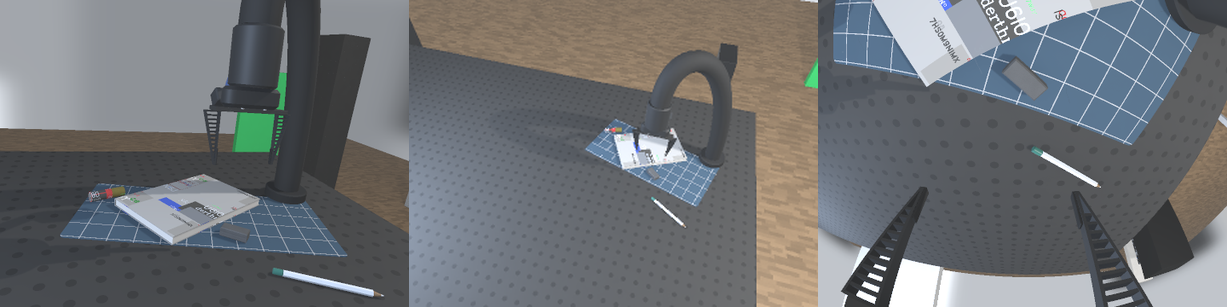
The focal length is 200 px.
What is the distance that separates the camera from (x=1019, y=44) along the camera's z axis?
17.5cm

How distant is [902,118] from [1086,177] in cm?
27.8

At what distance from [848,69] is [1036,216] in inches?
15.75

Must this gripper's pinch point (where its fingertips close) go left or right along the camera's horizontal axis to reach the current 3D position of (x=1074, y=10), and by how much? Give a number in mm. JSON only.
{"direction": "right", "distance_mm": 62}

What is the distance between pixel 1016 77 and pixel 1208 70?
0.894ft

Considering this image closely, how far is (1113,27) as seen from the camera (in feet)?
0.518

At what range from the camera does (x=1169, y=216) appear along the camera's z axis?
61.77 inches

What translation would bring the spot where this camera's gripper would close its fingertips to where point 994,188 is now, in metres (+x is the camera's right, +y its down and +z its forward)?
(-0.031, 0.035, 0.206)

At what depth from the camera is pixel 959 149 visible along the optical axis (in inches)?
10.30

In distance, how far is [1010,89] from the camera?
0.680 feet

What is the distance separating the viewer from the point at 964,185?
0.310 metres

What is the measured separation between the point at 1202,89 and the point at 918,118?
402 mm

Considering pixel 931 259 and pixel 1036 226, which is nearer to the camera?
pixel 1036 226

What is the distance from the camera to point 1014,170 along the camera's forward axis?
28.8 cm

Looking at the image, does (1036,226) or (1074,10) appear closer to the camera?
(1074,10)

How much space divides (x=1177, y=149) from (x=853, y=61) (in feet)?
1.649

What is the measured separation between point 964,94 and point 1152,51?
22.5cm

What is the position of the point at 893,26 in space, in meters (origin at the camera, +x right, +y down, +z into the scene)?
(-0.130, -0.129, 0.138)

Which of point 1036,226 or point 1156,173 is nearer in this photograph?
point 1156,173

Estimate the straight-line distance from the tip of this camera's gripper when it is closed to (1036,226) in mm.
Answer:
318

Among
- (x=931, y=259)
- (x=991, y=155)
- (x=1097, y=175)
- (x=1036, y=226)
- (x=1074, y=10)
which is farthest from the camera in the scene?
(x=931, y=259)

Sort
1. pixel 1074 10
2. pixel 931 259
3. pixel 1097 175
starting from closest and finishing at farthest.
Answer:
pixel 1074 10 → pixel 1097 175 → pixel 931 259

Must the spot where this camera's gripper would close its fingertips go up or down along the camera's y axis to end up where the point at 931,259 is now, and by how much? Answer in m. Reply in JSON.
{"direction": "down", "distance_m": 0.363}

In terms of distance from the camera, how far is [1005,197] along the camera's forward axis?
32.9 centimetres

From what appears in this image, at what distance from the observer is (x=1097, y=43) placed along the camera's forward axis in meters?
0.171

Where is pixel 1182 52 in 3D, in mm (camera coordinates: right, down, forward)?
(198, -124, 162)

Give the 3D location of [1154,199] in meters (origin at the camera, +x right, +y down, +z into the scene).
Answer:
(0.288, 0.101, 0.351)
